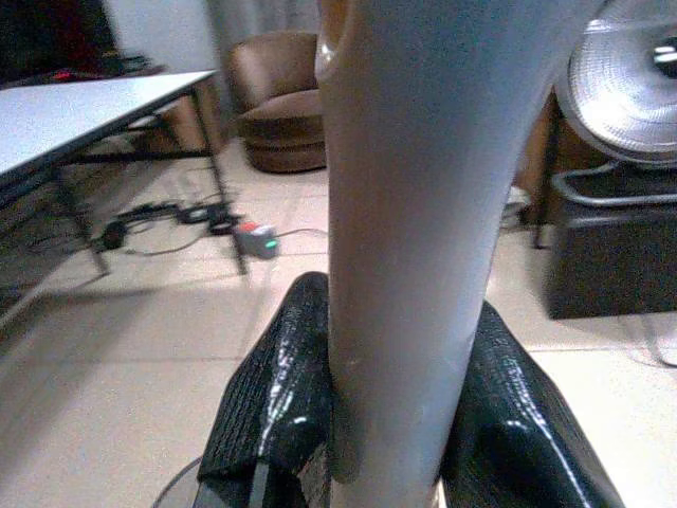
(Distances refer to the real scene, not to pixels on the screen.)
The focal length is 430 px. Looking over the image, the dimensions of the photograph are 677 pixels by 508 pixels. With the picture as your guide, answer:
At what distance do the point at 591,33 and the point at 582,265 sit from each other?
0.513m

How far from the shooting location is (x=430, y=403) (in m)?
0.061

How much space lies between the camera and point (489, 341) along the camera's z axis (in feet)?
0.223

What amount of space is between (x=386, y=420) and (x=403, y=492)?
0.020 m

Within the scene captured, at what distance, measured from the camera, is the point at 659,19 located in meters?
0.914

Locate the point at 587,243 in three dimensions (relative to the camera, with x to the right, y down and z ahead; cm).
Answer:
(55.1, -2.4, 97.4)

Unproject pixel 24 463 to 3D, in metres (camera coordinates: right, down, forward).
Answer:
(-0.645, 0.421, 0.869)

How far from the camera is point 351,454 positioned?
6.9cm

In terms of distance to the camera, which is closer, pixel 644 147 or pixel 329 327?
pixel 329 327

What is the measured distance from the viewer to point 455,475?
0.217ft

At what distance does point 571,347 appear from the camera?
3.248ft

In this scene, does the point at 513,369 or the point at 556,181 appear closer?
the point at 513,369

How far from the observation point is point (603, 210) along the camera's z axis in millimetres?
981

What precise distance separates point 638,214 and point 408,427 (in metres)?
1.108

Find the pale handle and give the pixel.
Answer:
(408, 211)

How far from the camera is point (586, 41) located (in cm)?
94.2

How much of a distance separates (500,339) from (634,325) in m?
1.183
